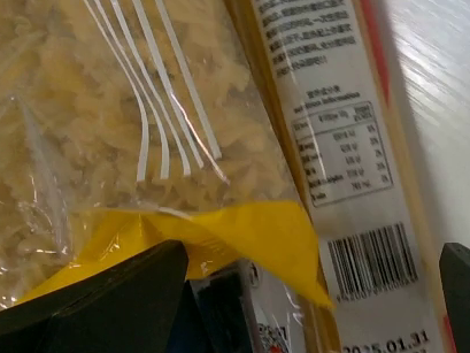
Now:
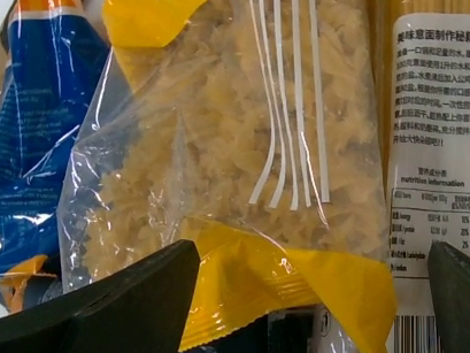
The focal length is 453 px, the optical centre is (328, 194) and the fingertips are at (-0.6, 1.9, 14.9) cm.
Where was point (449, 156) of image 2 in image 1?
[337, 70]
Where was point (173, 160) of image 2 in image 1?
[34, 157]
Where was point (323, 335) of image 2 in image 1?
[255, 286]
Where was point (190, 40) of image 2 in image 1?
[2, 18]
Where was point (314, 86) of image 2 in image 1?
[169, 40]
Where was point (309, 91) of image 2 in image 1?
[166, 46]
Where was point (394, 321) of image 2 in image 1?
[328, 248]
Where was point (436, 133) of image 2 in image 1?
[315, 52]
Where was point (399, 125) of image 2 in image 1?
[277, 59]
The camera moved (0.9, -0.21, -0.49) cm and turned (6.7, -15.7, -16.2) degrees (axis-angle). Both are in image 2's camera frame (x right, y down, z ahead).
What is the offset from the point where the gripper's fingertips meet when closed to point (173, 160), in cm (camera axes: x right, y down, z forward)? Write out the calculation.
Match in image 1: (34, 157)
Lens distortion: too large to triangulate
Depth ≈ 17.1 cm
Right of the camera = (x - centre x) * depth / focal length = (173 - 328) * 17.1 / 453 = -5.9 cm
Down from the camera = (y - centre y) * depth / focal length = (160 - 194) * 17.1 / 453 = -1.3 cm
Offset = (right, down, depth) - fingertips = (-5.9, -1.3, 17.1) - (-0.6, 1.9, 14.9) = (-5.3, -3.2, 2.2) cm
Would closing now pinch that exact spot? no
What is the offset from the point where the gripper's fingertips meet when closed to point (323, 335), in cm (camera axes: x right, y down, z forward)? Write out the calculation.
Match in image 1: (255, 286)
Lens distortion: small
With the camera's turn undone = (255, 286) rotated by (-6.7, 15.7, 16.2) degrees = (347, 334)
Parallax in x = 347 - 323 = 24 px
Pixels from centre = 347 - 328 = 19 px
Depth = (focal length * move right - pixels from centre * move ahead) / parallax = (453 * 0.9 - 19 * (-0.49)) / 24 = (407.7 - (-9.31)) / 24 = 417.01 / 24 = 17.4 cm
Right of the camera = (x - centre x) * depth / focal length = (323 - 328) * 17.4 / 453 = -0.2 cm
Down from the camera = (y - centre y) * depth / focal length = (335 - 194) * 17.4 / 453 = 5.4 cm
Offset = (right, down, depth) - fingertips = (-0.2, 5.4, 17.4) - (-0.6, 1.9, 14.9) = (0.4, 3.5, 2.5) cm
Would closing now pinch that exact spot? no
